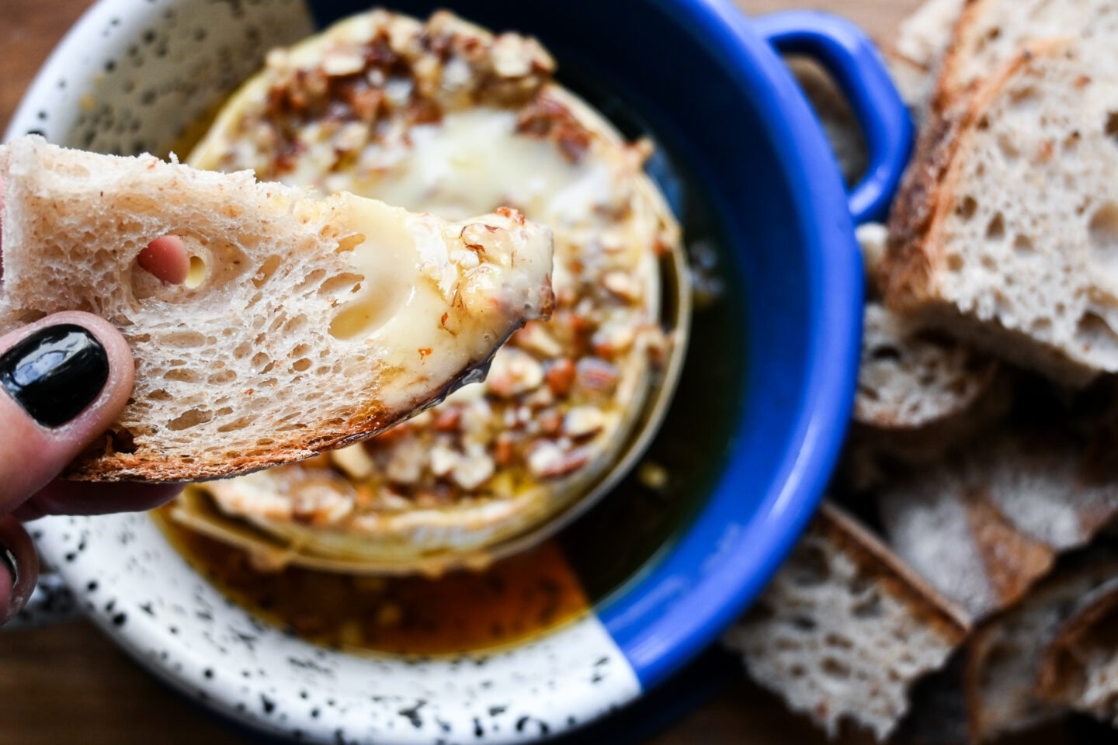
the dish handle located at [861, 97] depth from viewpoint = 28.5 cm
